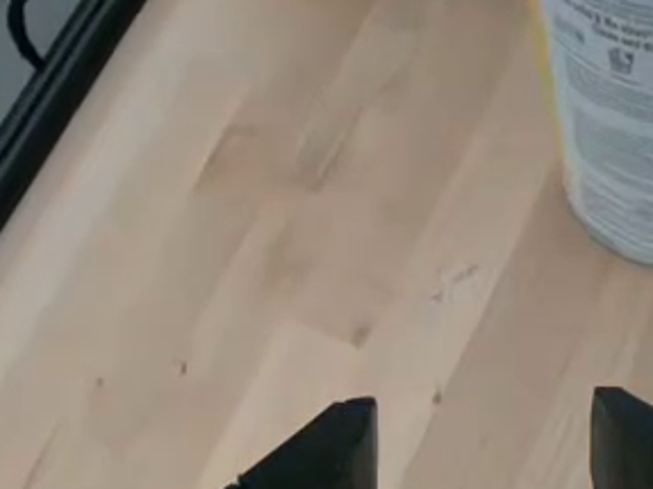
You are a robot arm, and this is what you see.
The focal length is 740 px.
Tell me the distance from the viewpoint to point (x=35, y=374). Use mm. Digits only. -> 426
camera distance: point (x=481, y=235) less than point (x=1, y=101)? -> yep
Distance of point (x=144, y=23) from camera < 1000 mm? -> yep
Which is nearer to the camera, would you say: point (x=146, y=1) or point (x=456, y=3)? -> point (x=456, y=3)
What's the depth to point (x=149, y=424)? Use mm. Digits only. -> 386
